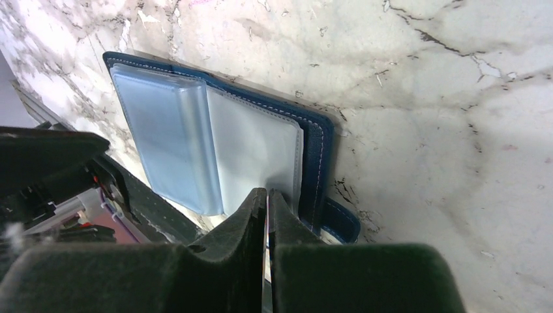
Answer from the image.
> Determine the distance from the surface at (518, 57) to the surface at (166, 103). No need to be exact.
Looks like 15cm.
> Please compute the straight-line distance between the surface at (485, 50) and the surface at (192, 137). No need to be exact.
About 14cm.
> Estimate the depth separation of the surface at (192, 137) relative to the surface at (519, 178). No need to be exact.
Estimated 8cm.
> whether the surface at (166, 103) is farther from the viewer than the surface at (518, 57)
Yep.
> Next, the distance between the surface at (466, 104) and the surface at (539, 222). No need to be exact.
Just about 4cm.
> Work out how far the surface at (539, 222) is from the camera's viewpoint. No need to be exact.
I'd say 8cm.
> What's the camera's distance to the surface at (485, 50)? No need to be exact.
It's 7cm away.
